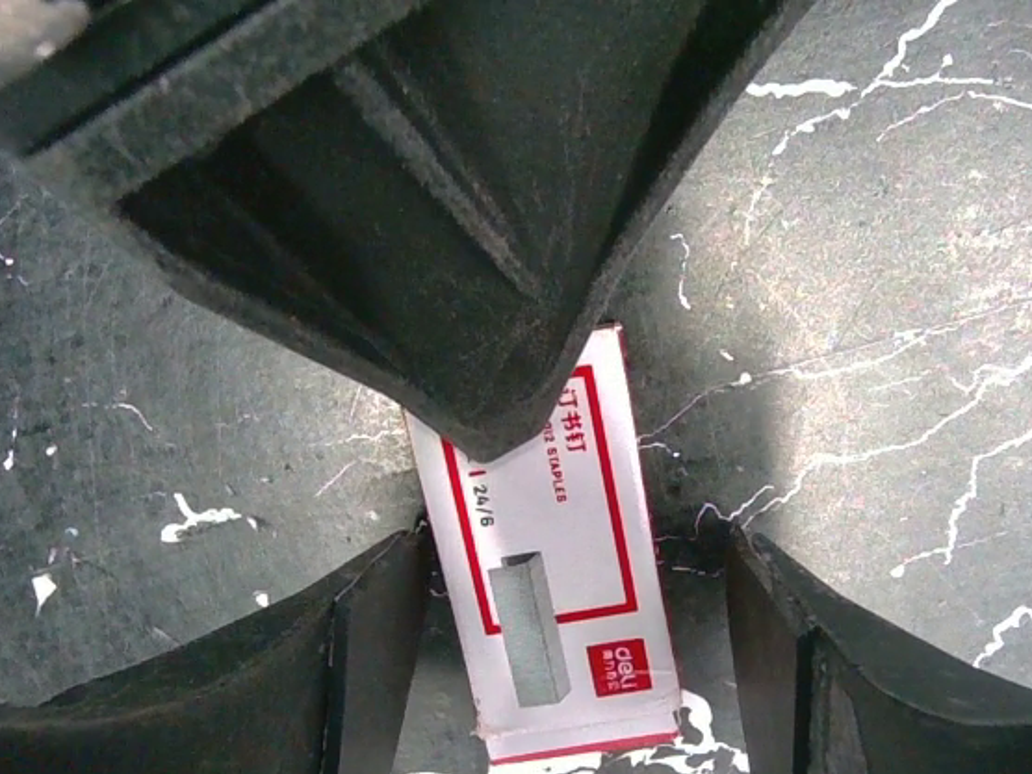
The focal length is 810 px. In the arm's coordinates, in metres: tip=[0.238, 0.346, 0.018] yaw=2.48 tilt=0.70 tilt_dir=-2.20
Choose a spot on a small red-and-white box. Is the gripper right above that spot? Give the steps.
Small red-and-white box: at (539, 515)
Where the gripper would land: (571, 548)
Offset right in the picture ≈ -0.005 m
Offset up in the picture ≈ 0.008 m
Picture right, in the arm's axes = (cos(yaw), sin(yaw)) = (cos(2.48), sin(2.48)) = (-0.789, 0.614)
Picture up, in the arm's axes = (-sin(yaw), cos(yaw)) = (-0.614, -0.789)
Move = offset right × picture right + offset up × picture up = -0.005 × (-0.789, 0.614) + 0.008 × (-0.614, -0.789) = (-0.001, -0.009) m
New position = tip + move = (0.238, 0.346) + (-0.001, -0.009) = (0.237, 0.337) m
Length of the move = √((-0.001)² + (-0.009)²) = 0.009 m
Lined up (within 0.02 m)? 0.009 < 0.02, so yes
